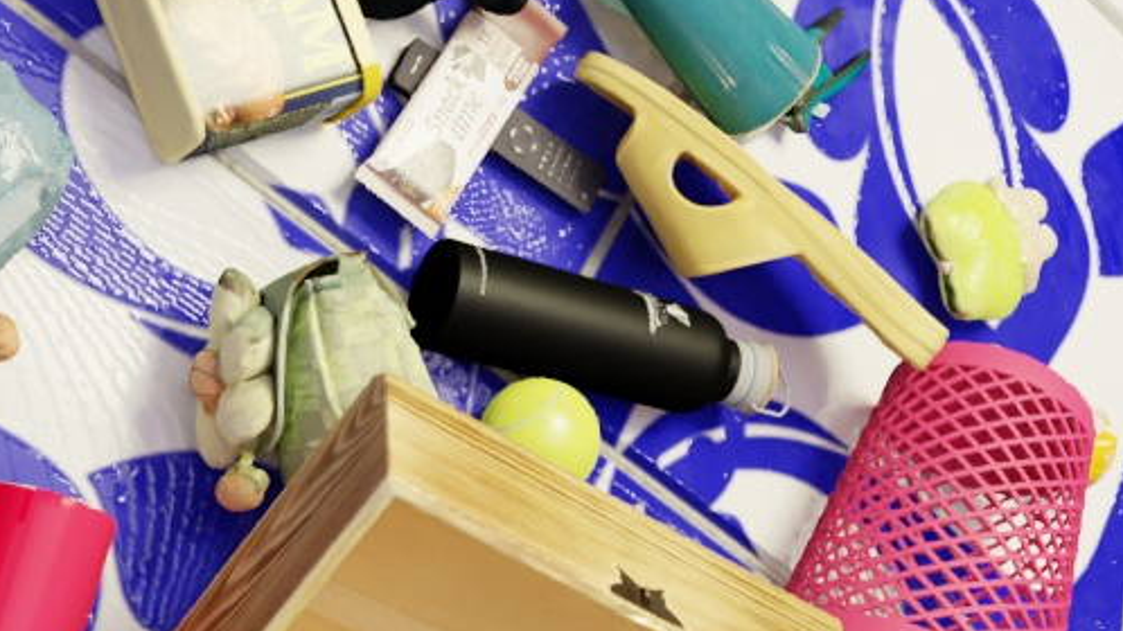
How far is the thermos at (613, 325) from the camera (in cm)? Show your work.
Opposite edges: (410, 287), (774, 387)
Physical size across the view ≈ 20.9 cm
Apparent size = √((774 − 410)² + (387 − 287)²) = 377 px
Focal length ≈ 2070 px
Depth = focal length × physical size / apparent size = 2070 × 20.9 / 377 = 114.8 cm
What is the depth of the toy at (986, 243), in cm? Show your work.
Opposite edges: (995, 178), (995, 326)
Physical size across the view ≈ 9.4 cm
Apparent size = 326 − 178 = 148 px
Depth = focal length × physical size / apparent size = 2070 × 9.4 / 148 = 131.5 cm
